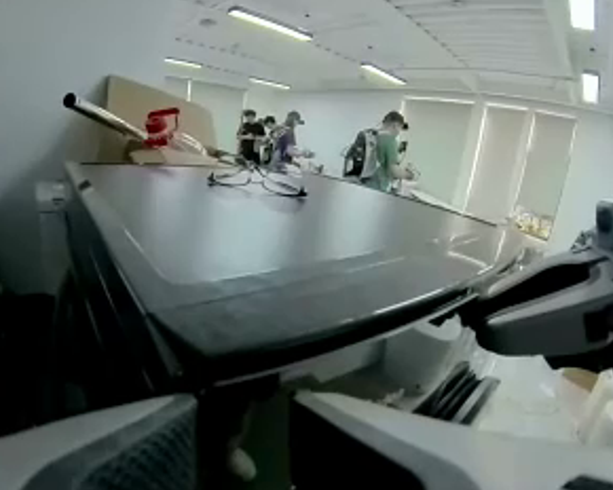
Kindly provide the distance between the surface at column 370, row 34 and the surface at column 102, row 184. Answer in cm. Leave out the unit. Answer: 480.7
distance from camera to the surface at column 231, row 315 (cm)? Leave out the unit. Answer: 12.2
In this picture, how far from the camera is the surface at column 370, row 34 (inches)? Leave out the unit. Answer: 157.4
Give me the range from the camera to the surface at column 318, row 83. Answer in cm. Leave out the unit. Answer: 599.9
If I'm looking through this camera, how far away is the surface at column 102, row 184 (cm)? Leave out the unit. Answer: 29.3
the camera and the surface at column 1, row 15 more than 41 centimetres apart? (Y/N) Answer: Y
